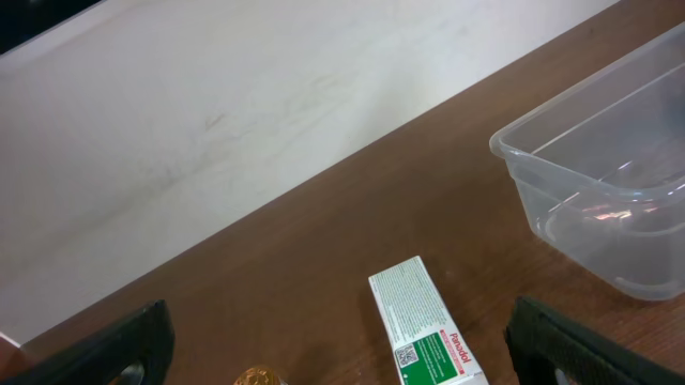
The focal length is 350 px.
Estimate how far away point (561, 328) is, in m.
0.074
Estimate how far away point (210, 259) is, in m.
0.565
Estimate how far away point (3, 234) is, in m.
0.555
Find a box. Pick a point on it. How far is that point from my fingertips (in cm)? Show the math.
Where the fingertips would meet: pixel (340, 316), depth ≈ 9.5 cm
Box: pixel (431, 352), depth ≈ 23.3 cm
Forward = object depth − fingertip depth = 23.3 − 9.5 = 13.8 cm
Right of the fingertips ≈ 6.0 cm
Down from the fingertips ≈ 7.3 cm
Straight-line distance = √(forward² + right² + down²) = √(13.8² + 6.0² + 7.3²) = 16.7 cm
